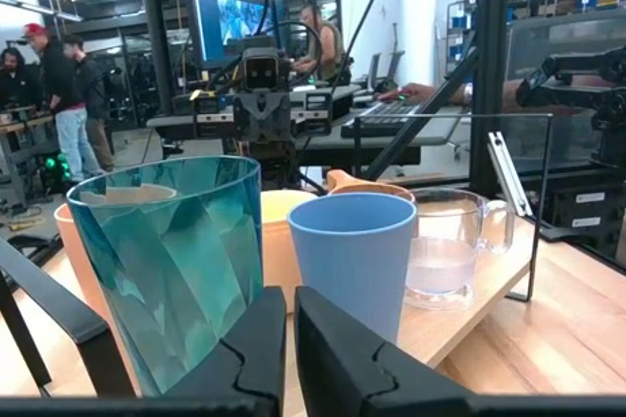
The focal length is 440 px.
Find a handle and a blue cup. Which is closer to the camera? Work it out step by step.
Handle: pixel (497, 207), depth ≈ 34.6 cm
Blue cup: pixel (346, 243), depth ≈ 25.2 cm
Compare the depths: 25.2 < 34.6
Closer: blue cup
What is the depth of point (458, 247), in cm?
34.4
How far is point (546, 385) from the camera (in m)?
0.32
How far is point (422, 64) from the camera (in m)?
3.79
